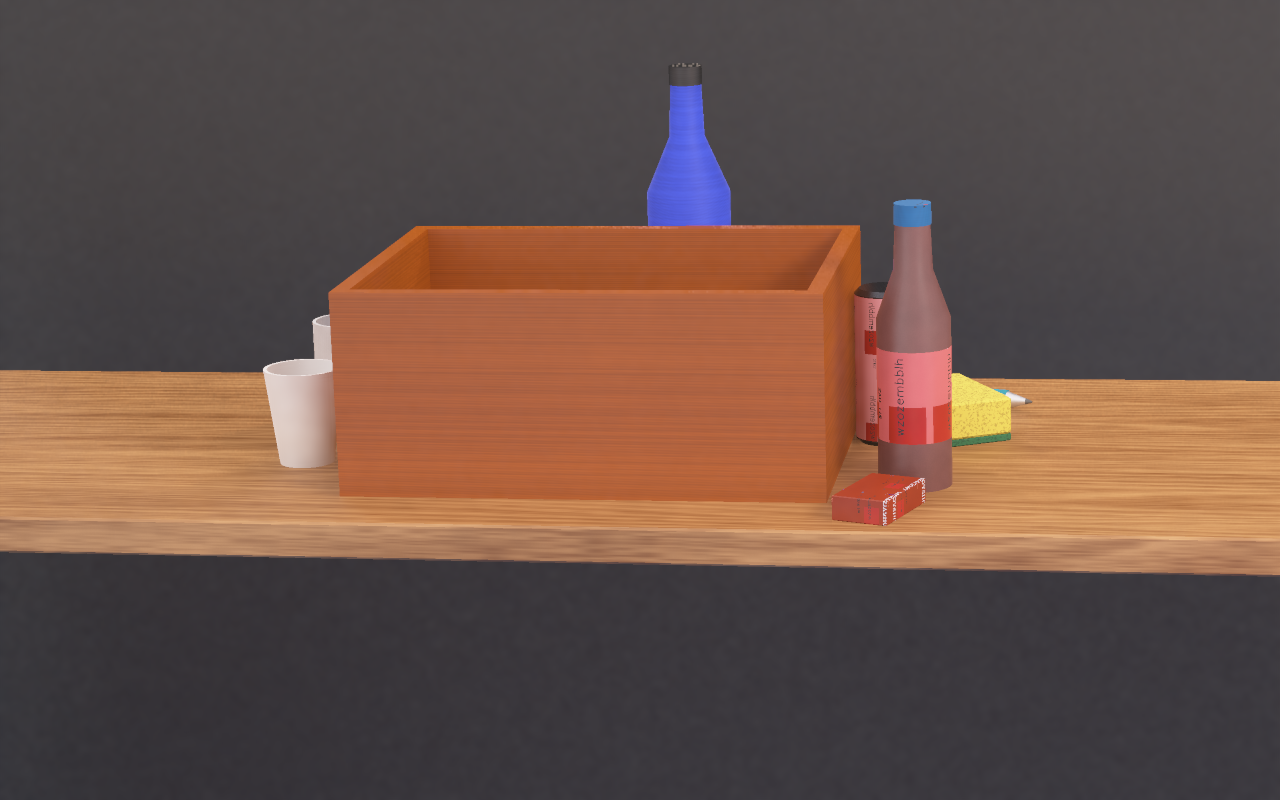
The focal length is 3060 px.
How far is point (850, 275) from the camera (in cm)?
260.9
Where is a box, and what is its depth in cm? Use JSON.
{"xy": [878, 499], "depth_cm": 236.9}
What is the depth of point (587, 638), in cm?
323.8
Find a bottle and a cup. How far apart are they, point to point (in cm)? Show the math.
Bottle: at (914, 358), depth ~ 243.5 cm
Cup: at (303, 411), depth ~ 258.3 cm
Offset across the image ~ 50.4 cm
Depth offset = 258.3 - 243.5 = 14.8 cm
Straight-line distance = sqrt(offset across the image**2 + depth offset**2) = sqrt(50.4**2 + 14.8**2) = 52.5 cm
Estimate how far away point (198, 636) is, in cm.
331.5
